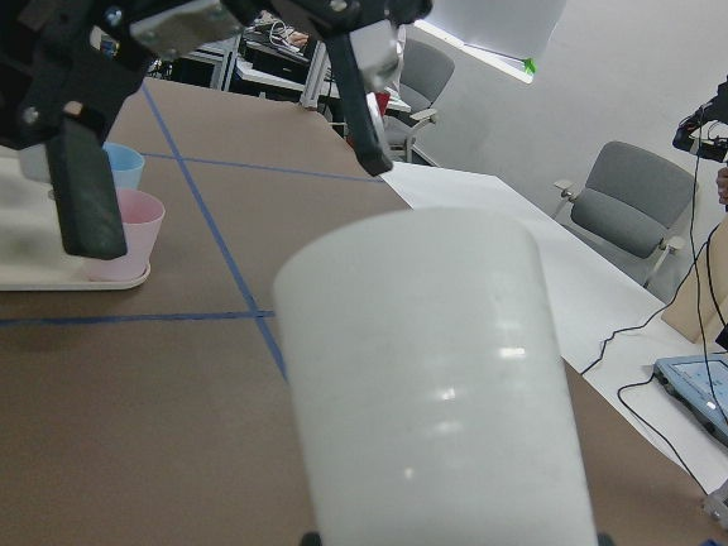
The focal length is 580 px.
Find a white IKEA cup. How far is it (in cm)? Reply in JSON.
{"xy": [425, 369], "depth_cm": 12.0}
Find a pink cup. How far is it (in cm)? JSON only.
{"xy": [142, 210], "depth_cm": 61.8}
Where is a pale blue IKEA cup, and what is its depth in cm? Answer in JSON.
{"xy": [128, 161], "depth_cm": 69.2}
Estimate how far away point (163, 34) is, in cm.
18.8
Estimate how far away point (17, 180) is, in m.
0.715
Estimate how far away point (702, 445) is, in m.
0.925
